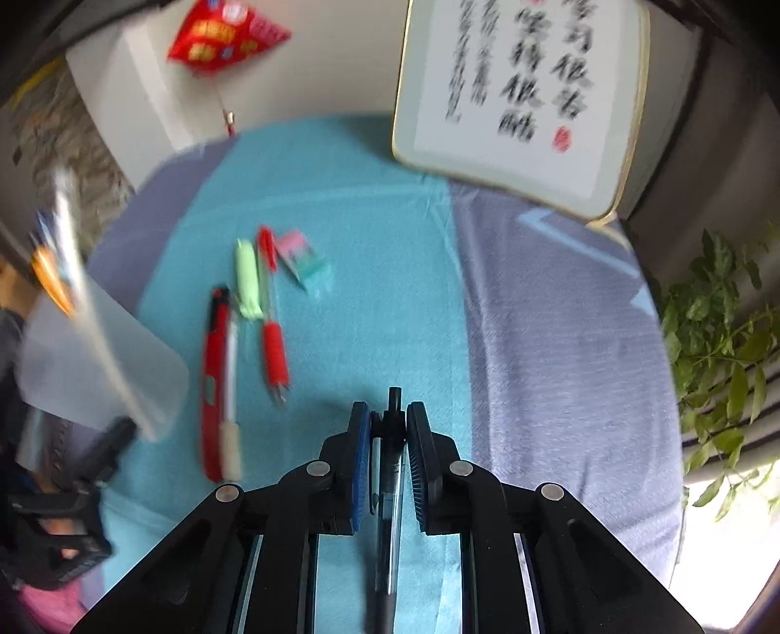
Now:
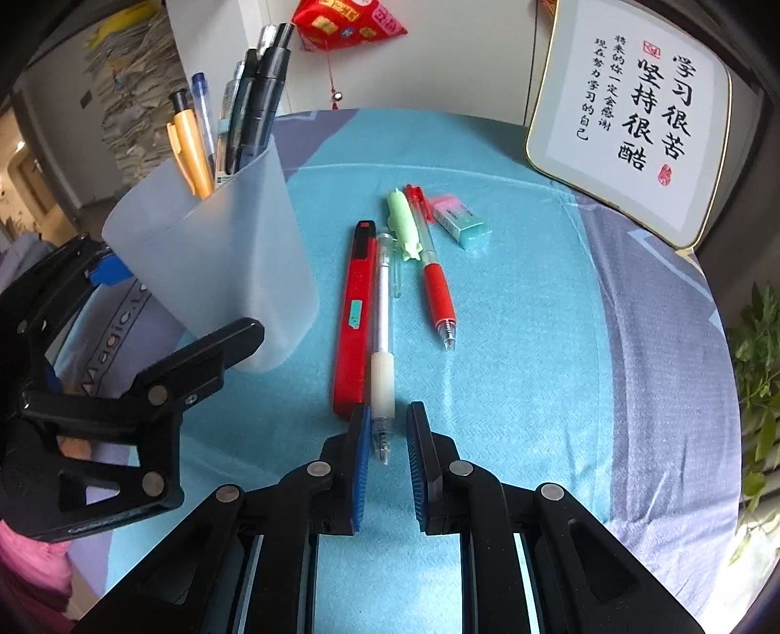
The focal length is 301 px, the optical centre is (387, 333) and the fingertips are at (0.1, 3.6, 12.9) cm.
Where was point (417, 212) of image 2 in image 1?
[263, 261]
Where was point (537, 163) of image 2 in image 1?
[407, 158]
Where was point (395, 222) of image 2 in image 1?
[239, 282]
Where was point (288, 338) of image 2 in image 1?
[165, 414]
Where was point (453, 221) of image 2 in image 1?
[293, 265]
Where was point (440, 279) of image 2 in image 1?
[276, 338]
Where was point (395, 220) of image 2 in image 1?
[238, 279]
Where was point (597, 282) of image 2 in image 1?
[462, 296]
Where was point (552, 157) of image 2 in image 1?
[421, 148]
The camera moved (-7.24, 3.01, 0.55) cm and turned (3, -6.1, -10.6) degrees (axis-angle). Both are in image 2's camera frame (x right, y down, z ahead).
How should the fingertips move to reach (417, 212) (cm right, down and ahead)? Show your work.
In image 1: (263, 261)
Lens distortion: too large to triangulate
Estimated depth ≈ 18.6 cm
Right of the camera ≈ 2.0 cm
Down from the camera ≈ -7.9 cm
Offset = (right, down, depth) − fingertips = (2.0, -7.9, 18.6) − (0.1, 3.6, 12.9) = (1.9, -11.5, 5.7) cm
If I closed now, would that point be between the fingertips? no
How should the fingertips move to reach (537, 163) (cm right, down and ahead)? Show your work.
In image 1: (407, 158)
Lens distortion: too large to triangulate
Estimated depth ≈ 21.7 cm
Right of the camera ≈ 13.6 cm
Down from the camera ≈ -15.5 cm
Offset = (right, down, depth) − fingertips = (13.6, -15.5, 21.7) − (0.1, 3.6, 12.9) = (13.5, -19.1, 8.8) cm
If I closed now, would that point be between the fingertips? no
